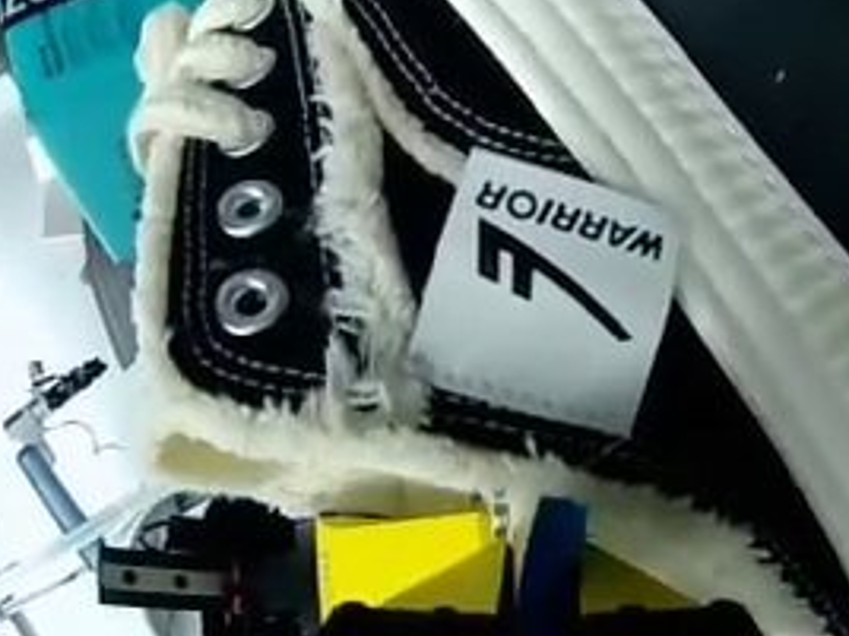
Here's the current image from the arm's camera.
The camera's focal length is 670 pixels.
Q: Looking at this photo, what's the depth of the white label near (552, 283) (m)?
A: 0.098 m
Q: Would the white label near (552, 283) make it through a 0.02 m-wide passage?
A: no
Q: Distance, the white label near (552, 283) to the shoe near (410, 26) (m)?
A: 0.059 m
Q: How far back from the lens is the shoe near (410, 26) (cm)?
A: 11.9 cm
